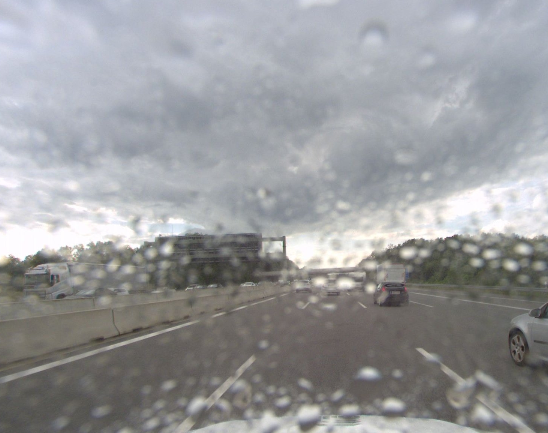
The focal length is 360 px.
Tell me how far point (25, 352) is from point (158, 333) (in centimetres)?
356

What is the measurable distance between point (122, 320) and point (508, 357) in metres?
10.6

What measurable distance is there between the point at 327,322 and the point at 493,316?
674 cm

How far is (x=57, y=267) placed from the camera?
36.0 metres

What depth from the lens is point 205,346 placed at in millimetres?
8516

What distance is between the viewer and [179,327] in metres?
12.4

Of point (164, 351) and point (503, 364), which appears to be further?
point (164, 351)

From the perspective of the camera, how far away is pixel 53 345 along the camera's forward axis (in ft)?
28.4

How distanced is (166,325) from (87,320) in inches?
135

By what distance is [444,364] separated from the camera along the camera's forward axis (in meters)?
5.72

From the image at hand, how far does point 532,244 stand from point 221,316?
4747 cm

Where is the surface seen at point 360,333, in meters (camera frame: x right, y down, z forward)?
(2.44, 3.24, 9.66)

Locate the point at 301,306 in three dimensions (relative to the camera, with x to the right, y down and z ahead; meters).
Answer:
(1.68, 5.23, 20.86)

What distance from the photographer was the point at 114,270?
4348cm

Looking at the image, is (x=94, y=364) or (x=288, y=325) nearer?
(x=94, y=364)

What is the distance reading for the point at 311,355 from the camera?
7.03 metres

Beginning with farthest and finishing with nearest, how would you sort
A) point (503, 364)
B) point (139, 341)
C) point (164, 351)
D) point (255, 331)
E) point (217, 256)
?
point (217, 256) > point (255, 331) > point (139, 341) > point (164, 351) > point (503, 364)

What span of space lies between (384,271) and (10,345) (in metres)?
37.9

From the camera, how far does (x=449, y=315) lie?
14.2m

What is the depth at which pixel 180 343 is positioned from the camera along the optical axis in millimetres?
9189

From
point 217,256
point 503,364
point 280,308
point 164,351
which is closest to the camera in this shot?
point 503,364

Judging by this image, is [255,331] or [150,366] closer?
[150,366]

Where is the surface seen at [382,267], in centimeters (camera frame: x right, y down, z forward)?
(1273, 575, 4084)
